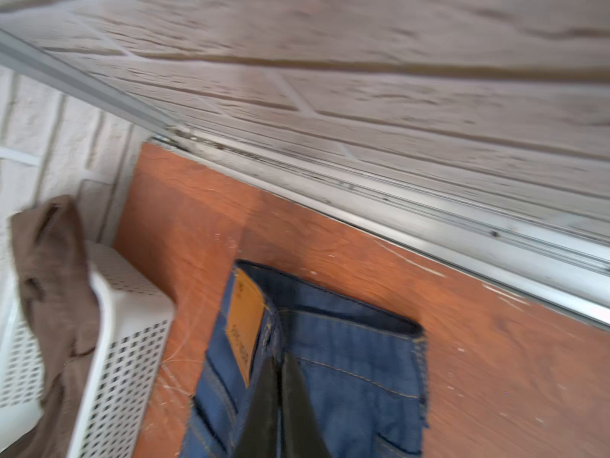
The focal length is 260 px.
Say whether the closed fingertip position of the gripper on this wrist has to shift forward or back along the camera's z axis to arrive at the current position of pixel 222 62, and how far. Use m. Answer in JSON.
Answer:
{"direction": "forward", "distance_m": 0.027}

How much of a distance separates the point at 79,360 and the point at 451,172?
421 mm

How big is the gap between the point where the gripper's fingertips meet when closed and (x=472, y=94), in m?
0.11

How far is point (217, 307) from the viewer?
0.30 meters

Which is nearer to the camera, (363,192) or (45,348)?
(363,192)

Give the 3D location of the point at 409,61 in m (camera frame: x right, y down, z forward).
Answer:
(0.030, -0.046, 0.077)

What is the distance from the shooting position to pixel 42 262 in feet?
0.69

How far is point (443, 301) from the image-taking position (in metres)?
0.20

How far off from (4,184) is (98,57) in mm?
248

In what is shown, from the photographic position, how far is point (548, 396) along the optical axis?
173mm

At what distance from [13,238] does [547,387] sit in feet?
1.77

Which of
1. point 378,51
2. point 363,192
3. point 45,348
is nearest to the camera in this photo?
point 378,51

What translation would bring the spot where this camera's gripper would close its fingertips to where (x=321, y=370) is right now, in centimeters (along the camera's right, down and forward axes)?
(2.3, 6.7, 13.4)

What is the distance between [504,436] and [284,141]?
26.3 centimetres

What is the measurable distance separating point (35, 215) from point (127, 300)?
6.65 inches

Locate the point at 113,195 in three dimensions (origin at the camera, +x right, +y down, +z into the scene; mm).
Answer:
(-326, -54, 406)

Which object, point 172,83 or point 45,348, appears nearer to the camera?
point 172,83

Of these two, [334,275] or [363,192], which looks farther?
[363,192]

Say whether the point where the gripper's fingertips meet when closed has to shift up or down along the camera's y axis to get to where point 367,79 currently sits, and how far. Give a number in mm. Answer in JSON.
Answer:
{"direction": "up", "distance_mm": 99}

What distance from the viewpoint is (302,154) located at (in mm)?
291

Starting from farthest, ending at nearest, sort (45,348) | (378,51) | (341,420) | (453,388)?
(45,348) → (341,420) → (453,388) → (378,51)

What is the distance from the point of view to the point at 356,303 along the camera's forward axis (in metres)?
0.22

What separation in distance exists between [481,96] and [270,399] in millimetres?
104

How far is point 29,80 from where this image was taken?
11.23 inches

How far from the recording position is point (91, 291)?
0.755ft

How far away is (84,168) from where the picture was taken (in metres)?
0.36

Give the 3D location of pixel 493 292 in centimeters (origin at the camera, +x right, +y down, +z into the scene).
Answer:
(12.7, 4.0, 18.8)
